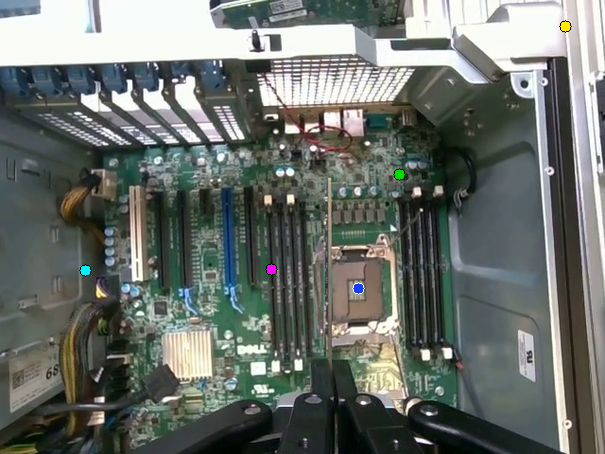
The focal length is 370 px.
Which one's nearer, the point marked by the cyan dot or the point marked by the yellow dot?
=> Looks like the point marked by the yellow dot.
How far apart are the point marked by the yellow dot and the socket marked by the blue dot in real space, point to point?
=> The distance is about 24.0 centimeters.
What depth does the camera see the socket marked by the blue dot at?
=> Roughly 35.0 centimeters.
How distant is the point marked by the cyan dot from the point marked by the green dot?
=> About 29.7 centimeters.
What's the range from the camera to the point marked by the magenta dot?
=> 34.6 centimeters from the camera.
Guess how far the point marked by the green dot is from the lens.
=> 35.5 centimeters from the camera.
